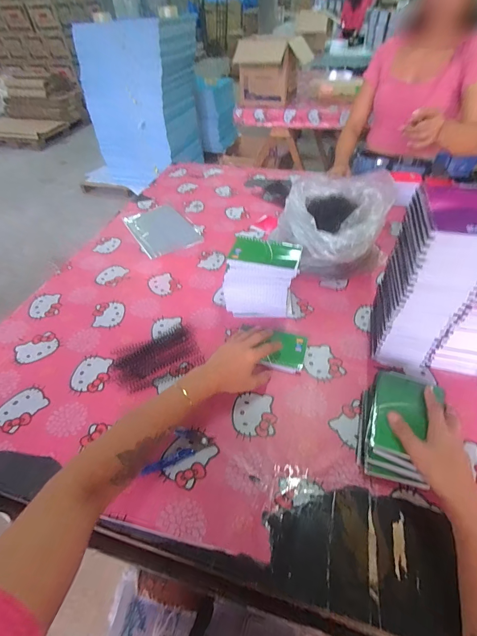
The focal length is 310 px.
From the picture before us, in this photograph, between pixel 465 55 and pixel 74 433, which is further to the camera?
pixel 465 55

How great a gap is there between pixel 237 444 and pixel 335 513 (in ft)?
0.539

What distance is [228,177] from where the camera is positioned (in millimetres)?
1210

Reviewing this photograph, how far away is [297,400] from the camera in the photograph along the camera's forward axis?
542mm

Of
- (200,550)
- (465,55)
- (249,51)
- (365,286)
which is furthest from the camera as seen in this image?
(249,51)

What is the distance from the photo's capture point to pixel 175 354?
0.614 metres

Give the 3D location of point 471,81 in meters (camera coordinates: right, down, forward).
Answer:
(0.686, -0.694, 0.912)

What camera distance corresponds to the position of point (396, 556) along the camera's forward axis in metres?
0.394

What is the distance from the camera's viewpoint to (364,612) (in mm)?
358

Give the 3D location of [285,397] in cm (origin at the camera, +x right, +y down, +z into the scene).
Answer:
(8.4, 14.0, 54.6)

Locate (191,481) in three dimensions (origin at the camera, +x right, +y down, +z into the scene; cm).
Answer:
(-6.9, 24.2, 45.7)

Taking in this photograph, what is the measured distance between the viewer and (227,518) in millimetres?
426

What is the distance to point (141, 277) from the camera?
79.7cm

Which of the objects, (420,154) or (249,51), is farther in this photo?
(249,51)

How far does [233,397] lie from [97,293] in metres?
0.444

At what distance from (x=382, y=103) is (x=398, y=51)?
0.144m

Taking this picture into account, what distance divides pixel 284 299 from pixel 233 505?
37.6cm

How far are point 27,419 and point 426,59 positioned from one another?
1489 millimetres

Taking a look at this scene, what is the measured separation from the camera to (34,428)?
0.522m

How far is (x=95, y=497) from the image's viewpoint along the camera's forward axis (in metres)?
0.339

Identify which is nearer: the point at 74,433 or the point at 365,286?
the point at 74,433

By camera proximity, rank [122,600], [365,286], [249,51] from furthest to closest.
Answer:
1. [249,51]
2. [365,286]
3. [122,600]

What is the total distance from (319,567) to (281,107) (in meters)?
2.302
